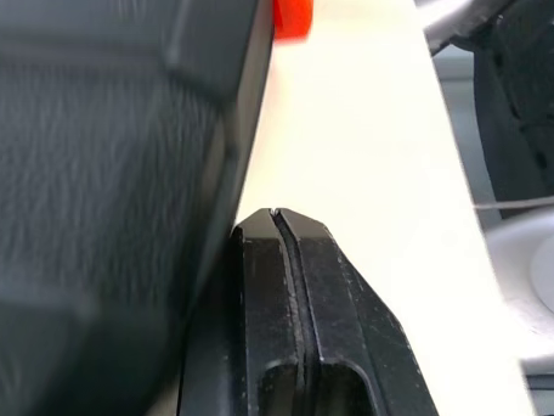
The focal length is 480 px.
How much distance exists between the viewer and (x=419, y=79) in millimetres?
153

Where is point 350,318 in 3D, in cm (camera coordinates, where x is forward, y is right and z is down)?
(6.4, 0.9, 1.4)

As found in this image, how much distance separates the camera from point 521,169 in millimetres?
348

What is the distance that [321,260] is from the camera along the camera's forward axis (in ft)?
0.233

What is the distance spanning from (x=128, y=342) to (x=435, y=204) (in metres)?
0.102

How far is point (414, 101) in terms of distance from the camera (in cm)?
14.9

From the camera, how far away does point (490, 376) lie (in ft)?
0.411

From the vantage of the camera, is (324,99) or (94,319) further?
(324,99)

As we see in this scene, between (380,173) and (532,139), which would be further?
(532,139)

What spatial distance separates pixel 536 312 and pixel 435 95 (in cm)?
18.5

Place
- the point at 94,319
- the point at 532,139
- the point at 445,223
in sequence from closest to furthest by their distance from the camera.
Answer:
the point at 94,319 < the point at 445,223 < the point at 532,139

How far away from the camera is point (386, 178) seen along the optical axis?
0.139 meters

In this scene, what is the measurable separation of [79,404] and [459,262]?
107 mm

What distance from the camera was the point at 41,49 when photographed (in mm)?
63

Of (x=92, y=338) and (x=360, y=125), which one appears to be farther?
(x=360, y=125)

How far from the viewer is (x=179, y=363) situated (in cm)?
6.2

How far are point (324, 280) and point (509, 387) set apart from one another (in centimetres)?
8.5

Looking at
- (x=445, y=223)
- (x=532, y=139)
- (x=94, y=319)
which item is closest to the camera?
(x=94, y=319)

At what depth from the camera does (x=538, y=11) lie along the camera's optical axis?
322mm

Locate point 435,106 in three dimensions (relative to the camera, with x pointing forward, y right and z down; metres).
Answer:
(0.151, 0.048, -0.031)

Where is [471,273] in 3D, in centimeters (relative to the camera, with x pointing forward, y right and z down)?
(13.4, 5.2, 1.8)

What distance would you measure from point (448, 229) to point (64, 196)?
108mm
